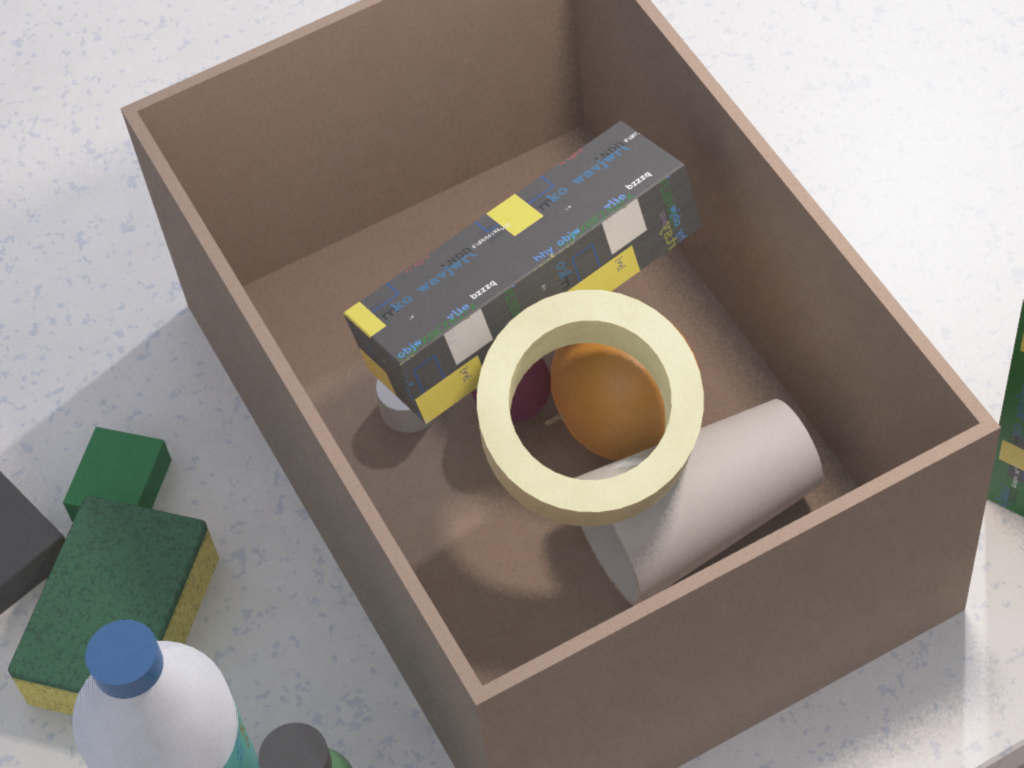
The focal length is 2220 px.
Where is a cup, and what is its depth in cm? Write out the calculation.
Pixel: (708, 499)
Edge pixels: (600, 563), (804, 428)
Size in pixels = √((804 − 600)² + (563 − 428)²) = 245 px
Real size ≈ 12.6 cm
Depth = focal length × real size / size in pixels = 2220 × 12.6 / 245 = 114.2 cm
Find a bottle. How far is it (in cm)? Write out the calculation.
Pixel: (156, 706)
Edge pixels: (78, 694), (230, 694)
Size in pixels = 230 − 78 = 152 px
Real size ≈ 6.5 cm
Depth = focal length × real size / size in pixels = 2220 × 6.5 / 152 = 94.9 cm
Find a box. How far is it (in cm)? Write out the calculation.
Pixel: (523, 265)
Edge pixels: (374, 375), (679, 161)
Size in pixels = √((679 − 374)² + (375 − 161)²) = 373 px
Real size ≈ 18.1 cm
Depth = focal length × real size / size in pixels = 2220 × 18.1 / 373 = 107.7 cm
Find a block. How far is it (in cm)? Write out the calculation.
Pixel: (119, 470)
Edge pixels: (79, 464), (156, 496)
Size in pixels = √((156 − 79)² + (496 − 464)²) = 83 px
Real size ≈ 4.4 cm
Depth = focal length × real size / size in pixels = 2220 × 4.4 / 83 = 117.7 cm
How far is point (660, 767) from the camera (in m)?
1.06
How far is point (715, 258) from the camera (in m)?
1.19
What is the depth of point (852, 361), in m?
1.08
